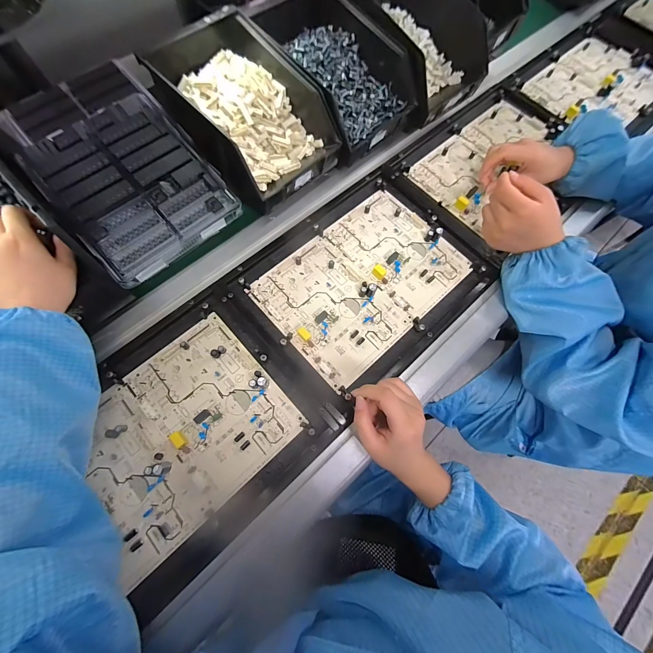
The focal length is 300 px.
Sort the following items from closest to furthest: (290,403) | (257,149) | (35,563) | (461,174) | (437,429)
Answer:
(35,563) < (290,403) < (257,149) < (461,174) < (437,429)

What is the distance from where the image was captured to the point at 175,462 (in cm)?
35.7

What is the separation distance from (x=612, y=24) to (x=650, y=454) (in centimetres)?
94.4

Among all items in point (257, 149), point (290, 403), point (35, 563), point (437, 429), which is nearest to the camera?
point (35, 563)

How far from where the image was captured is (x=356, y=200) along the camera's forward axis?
1.627ft

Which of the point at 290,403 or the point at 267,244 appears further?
the point at 267,244

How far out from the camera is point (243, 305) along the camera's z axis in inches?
16.80

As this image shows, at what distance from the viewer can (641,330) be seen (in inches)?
15.90

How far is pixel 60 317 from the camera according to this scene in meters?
0.30

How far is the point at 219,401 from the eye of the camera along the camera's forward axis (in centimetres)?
38.2

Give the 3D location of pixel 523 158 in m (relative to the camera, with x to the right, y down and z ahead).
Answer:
(0.293, -0.250, 0.450)

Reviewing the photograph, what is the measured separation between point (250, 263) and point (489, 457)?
3.491 ft

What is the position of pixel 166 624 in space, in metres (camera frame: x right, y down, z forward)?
(-0.157, 0.292, 0.297)

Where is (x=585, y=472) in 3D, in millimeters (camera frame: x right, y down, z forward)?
(900, 508, 1051)

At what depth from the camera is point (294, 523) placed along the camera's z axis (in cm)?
33.7

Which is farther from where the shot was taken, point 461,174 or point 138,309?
point 461,174

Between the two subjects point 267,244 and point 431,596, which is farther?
point 267,244

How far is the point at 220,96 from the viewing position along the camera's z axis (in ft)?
1.34

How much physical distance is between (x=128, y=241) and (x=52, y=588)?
1.081ft

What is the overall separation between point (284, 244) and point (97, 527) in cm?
40.0

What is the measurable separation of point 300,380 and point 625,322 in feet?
1.49

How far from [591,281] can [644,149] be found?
10.00 inches

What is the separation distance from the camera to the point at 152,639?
292mm
